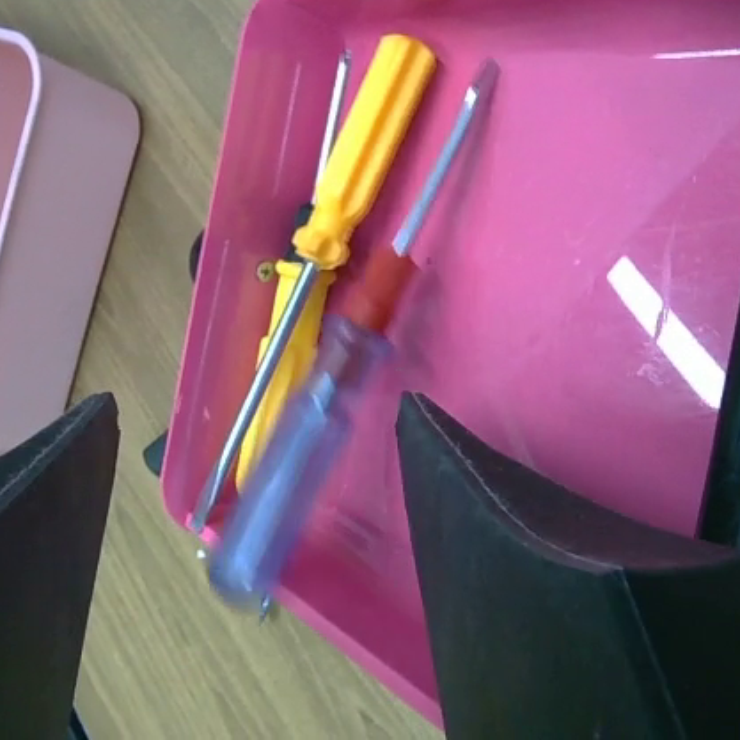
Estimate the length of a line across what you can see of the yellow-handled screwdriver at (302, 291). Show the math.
Actual size ≈ 15.7 cm
Edge pixels: (196, 531), (414, 39)
Size in pixels = √((414 − 196)² + (531 − 39)²) = 538 px
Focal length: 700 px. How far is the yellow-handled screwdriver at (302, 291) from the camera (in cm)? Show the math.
Depth = focal length × actual size ÷ size in pixels = 700 × 15.7 ÷ 538 = 20.4 cm
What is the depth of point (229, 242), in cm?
20.8
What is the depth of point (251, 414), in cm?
20.9
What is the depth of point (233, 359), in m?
0.217
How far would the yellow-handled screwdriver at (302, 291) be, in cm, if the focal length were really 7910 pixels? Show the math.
Depth = focal length × actual size ÷ size in pixels = 7910 × 15.7 ÷ 538 = 230.8 cm
